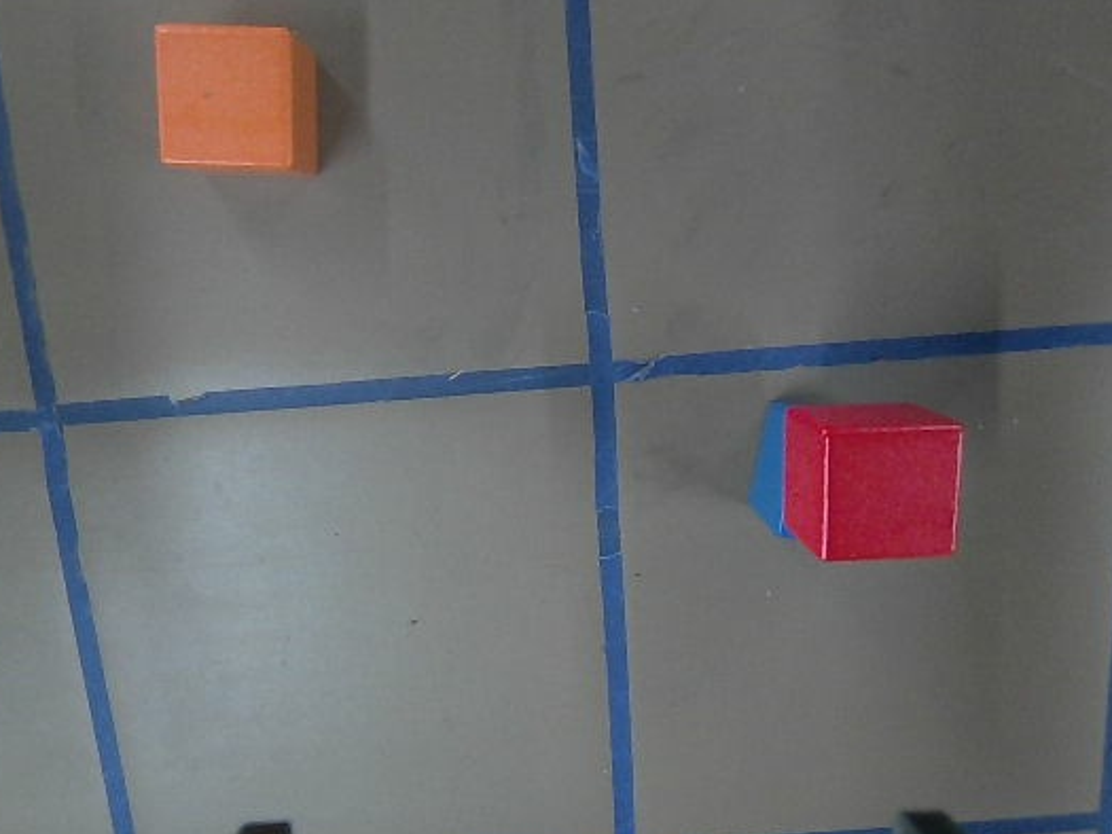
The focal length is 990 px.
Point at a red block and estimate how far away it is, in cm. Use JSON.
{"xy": [871, 468], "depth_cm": 34.3}
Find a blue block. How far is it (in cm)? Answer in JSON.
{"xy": [767, 494], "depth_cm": 41.7}
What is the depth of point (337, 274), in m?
0.422
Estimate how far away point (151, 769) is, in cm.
47.7
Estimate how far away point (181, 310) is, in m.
0.425
